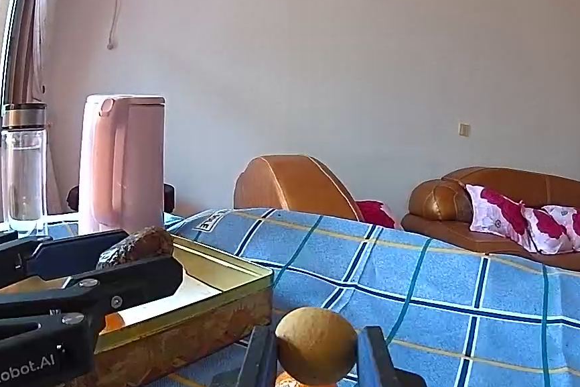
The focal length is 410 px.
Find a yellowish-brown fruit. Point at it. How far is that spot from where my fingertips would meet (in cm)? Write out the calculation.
Where the fingertips would meet: pixel (316, 346), depth ~ 12.9 cm
Yellowish-brown fruit: pixel (317, 341), depth ~ 12.1 cm
Ahead = object depth - fingertip depth = 12.1 - 12.9 = -0.8 cm
Right of the fingertips ~ 0.0 cm
Down from the fingertips ~ -0.4 cm
Total distance = sqrt(ahead**2 + right**2 + down**2) = sqrt((-0.8)**2 + 0.0**2 + (-0.4)**2) = 0.9 cm
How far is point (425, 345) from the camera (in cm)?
37.4
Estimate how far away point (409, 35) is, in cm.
261.4
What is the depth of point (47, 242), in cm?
16.8
